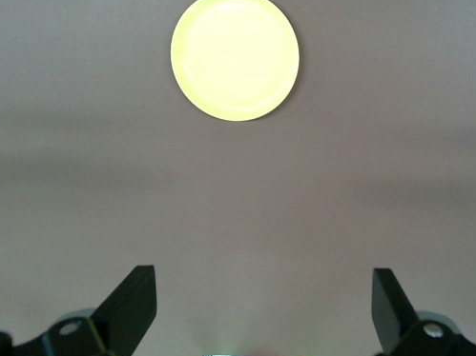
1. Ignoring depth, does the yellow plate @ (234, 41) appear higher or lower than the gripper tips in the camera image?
higher
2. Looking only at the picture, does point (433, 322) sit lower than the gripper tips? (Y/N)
Y
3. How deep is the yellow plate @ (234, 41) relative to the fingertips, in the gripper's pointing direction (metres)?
0.394
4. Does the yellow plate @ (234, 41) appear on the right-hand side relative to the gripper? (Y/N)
N
